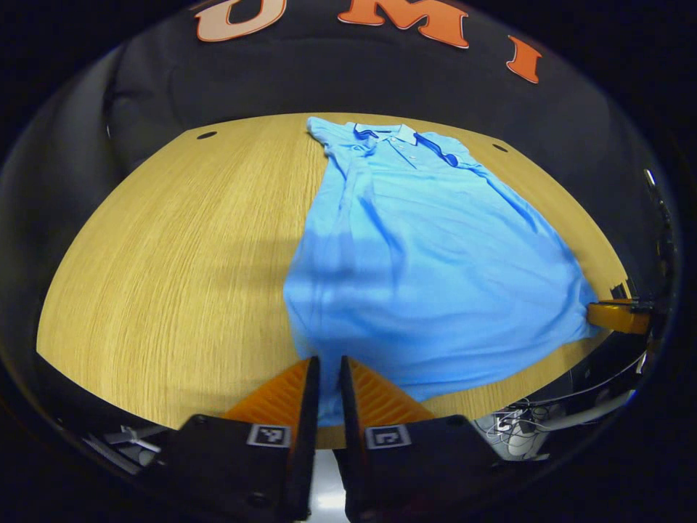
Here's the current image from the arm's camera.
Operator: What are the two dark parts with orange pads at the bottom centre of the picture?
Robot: They are the fingers of the gripper.
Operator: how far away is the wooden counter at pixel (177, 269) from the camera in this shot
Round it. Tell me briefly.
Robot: About 19 cm from the camera.
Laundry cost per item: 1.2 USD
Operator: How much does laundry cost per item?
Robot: Laundry costs 1.2 USD per item.
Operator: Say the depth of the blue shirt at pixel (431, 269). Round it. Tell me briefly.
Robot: 21 cm from the camera.
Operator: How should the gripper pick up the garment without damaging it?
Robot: Pinch a fold of the fabric gently and lift it slowly so it doesn't snag or stretch.
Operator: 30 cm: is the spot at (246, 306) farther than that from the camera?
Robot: no
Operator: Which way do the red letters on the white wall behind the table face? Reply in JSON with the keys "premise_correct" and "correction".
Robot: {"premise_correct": false, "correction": "The background behind the letters is black, not white."}
